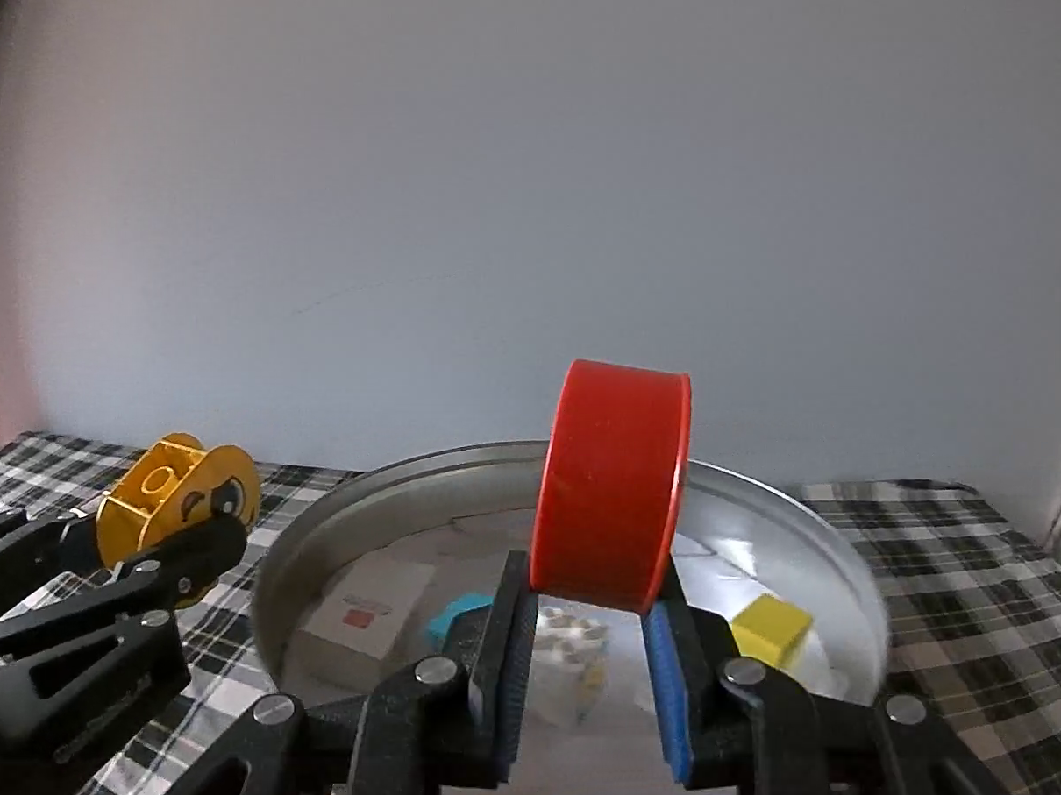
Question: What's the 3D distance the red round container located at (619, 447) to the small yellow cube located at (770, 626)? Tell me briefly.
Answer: approx 123 mm

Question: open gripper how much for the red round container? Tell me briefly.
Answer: Around 25 mm, I'd say.

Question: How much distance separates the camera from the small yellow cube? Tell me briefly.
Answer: Roughly 178 mm from the viewpoint.

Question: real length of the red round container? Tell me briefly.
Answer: Probably 47 mm.

